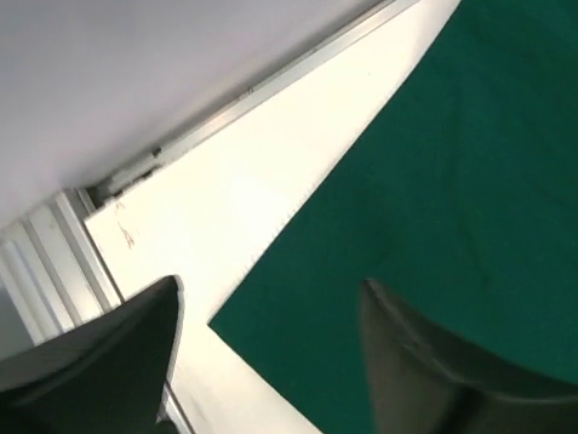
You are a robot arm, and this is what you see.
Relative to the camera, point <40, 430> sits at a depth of 2.5 in.
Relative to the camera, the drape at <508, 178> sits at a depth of 11.4 in.
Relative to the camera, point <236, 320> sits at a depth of 13.3 in.
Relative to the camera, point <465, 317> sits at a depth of 11.7 in.
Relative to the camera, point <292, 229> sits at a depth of 12.8 in.
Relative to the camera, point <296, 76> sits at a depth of 12.7 in.
